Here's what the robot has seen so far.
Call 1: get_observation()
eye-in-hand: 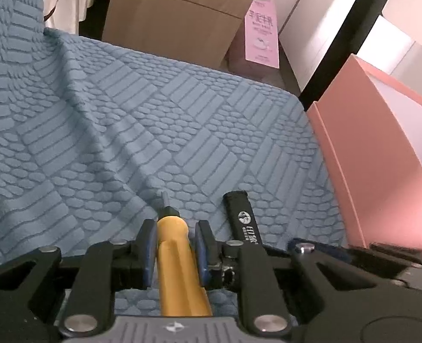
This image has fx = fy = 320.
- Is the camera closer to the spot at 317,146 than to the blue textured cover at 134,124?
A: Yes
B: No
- B
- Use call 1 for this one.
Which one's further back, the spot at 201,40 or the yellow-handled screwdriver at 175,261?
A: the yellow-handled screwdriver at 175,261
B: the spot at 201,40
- B
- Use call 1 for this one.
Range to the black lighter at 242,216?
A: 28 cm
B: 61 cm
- A
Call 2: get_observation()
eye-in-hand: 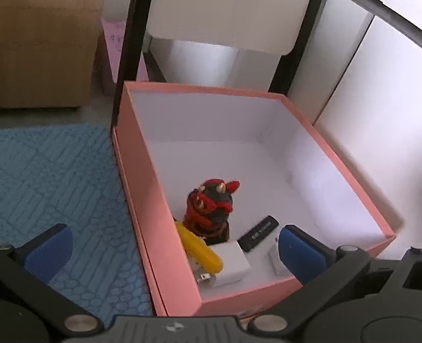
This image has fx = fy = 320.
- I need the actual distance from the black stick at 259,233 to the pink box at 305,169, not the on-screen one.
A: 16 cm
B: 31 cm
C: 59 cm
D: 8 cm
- A
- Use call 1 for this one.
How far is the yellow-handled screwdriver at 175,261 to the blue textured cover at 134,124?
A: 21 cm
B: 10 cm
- A
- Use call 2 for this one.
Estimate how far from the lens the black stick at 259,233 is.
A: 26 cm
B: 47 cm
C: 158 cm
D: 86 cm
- B
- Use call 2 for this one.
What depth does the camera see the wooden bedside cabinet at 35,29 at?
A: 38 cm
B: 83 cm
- B
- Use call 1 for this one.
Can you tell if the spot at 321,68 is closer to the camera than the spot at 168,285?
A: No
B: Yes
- A
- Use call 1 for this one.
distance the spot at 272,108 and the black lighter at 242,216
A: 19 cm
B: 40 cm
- A
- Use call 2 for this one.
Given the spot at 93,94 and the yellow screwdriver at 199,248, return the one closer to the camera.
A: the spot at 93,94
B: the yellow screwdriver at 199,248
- B
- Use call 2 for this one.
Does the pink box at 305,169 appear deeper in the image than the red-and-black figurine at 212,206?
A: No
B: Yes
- B
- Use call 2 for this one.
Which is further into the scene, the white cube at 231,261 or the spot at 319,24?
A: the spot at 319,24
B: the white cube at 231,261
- A
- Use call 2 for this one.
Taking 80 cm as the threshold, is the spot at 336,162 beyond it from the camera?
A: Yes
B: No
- B
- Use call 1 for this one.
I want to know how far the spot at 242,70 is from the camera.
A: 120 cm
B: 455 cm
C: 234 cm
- A
